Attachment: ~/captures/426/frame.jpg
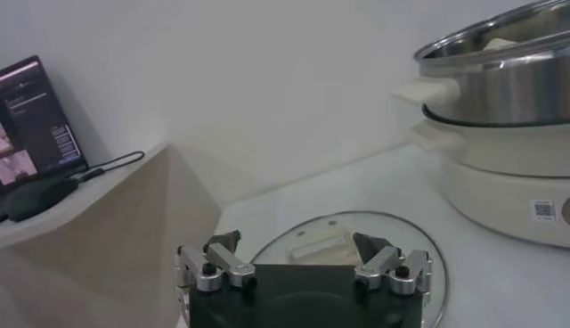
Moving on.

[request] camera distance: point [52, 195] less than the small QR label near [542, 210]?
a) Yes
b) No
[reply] b
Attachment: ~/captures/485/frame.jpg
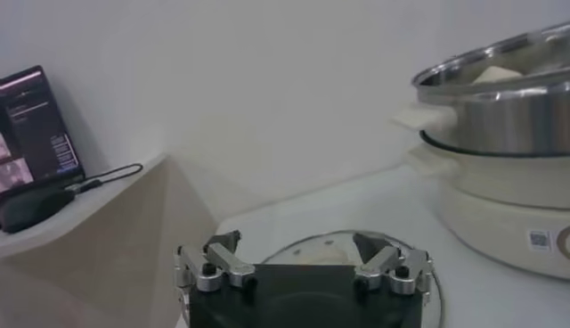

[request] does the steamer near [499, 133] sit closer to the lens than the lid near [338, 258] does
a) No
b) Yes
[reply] b
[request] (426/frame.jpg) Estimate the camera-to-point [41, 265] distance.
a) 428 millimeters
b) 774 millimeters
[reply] b
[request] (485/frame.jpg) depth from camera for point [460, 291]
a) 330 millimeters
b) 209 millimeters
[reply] a
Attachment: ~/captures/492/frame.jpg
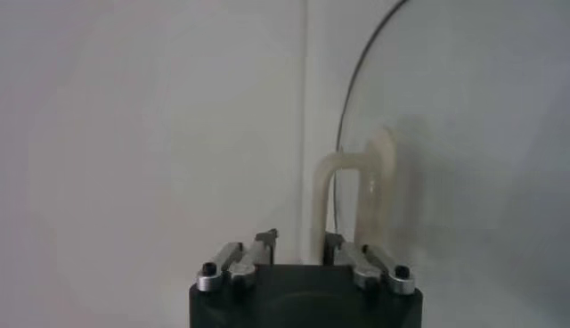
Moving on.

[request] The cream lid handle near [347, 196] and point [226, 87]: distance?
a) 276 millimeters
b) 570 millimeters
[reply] a
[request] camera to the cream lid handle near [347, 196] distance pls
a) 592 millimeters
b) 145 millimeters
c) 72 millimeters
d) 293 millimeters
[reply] d
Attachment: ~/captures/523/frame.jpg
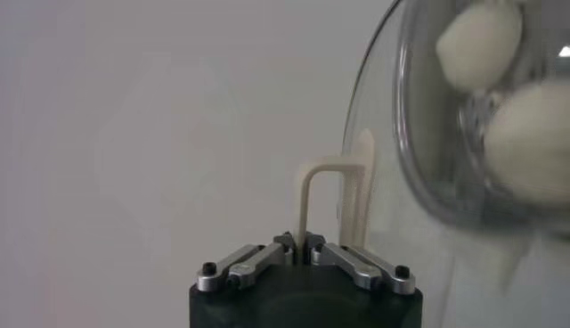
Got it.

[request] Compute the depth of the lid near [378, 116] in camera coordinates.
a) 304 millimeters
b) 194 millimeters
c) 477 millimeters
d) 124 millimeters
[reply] c
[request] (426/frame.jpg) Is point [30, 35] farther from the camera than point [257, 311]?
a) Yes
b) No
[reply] a
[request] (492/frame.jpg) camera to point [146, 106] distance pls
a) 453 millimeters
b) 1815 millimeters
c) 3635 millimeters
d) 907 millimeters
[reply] a
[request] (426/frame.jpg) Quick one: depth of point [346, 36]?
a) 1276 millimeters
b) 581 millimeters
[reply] b
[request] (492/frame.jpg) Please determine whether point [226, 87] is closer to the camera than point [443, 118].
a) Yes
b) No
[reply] b
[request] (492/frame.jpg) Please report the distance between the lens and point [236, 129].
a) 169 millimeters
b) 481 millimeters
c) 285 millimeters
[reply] b
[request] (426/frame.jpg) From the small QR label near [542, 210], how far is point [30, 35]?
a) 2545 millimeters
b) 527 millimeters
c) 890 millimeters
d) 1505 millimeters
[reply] c
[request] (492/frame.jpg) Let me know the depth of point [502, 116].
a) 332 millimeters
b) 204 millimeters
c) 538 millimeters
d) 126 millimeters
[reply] d
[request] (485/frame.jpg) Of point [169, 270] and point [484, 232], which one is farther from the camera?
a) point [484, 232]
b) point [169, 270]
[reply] b
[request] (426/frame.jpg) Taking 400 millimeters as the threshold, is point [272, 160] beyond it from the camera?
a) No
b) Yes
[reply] b
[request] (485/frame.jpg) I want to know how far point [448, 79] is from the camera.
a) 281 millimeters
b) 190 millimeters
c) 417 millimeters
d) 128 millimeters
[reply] c
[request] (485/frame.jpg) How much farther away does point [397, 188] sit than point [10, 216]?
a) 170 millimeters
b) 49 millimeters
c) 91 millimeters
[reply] a
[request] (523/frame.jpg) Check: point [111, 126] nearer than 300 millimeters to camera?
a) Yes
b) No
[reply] b
